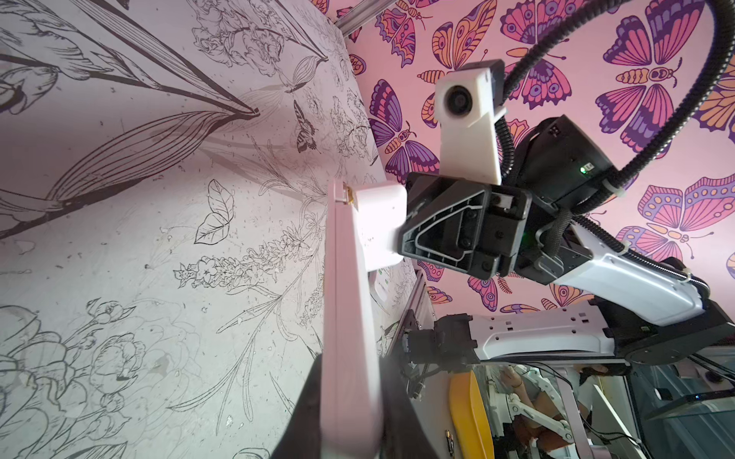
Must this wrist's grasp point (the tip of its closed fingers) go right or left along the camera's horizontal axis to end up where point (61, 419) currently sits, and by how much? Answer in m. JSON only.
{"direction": "left", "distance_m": 0.160}

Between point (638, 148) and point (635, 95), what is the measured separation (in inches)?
4.22

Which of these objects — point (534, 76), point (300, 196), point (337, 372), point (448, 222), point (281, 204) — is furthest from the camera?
point (534, 76)

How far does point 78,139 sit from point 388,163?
0.712m

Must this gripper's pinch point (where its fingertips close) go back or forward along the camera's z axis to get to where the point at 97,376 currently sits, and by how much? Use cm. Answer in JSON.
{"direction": "forward", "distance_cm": 6.4}

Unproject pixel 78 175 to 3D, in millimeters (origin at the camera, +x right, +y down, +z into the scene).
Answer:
(-183, -31, 172)

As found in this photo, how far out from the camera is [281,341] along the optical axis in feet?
0.939

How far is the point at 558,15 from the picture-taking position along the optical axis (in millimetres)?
582

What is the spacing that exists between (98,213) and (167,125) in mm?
95

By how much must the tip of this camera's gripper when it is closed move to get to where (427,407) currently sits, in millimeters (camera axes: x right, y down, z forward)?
(172, 343, 498)

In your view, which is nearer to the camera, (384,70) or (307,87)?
(307,87)

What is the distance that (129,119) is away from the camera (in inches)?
8.14

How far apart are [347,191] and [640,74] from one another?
2.591 ft

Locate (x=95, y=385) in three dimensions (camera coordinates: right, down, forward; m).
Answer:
(-0.156, 0.092, 0.157)

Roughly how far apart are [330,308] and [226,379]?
0.668 ft

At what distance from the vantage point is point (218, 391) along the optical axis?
21.7 centimetres

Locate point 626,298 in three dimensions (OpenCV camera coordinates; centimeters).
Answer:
(32.7, 8.3, 30.8)

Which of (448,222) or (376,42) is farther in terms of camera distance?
(376,42)

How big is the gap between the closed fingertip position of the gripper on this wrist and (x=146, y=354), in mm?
172

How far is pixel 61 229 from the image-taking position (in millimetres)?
159

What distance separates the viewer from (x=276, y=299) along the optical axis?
0.962 feet

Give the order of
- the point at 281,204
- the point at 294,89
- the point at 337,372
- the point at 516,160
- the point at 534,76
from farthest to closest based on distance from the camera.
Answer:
the point at 534,76 → the point at 294,89 → the point at 281,204 → the point at 516,160 → the point at 337,372

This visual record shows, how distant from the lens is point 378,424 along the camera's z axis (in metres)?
0.061

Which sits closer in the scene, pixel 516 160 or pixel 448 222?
pixel 448 222

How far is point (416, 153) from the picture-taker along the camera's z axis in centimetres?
77.0

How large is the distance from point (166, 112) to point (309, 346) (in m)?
0.277

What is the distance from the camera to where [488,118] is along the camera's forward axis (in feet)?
0.601
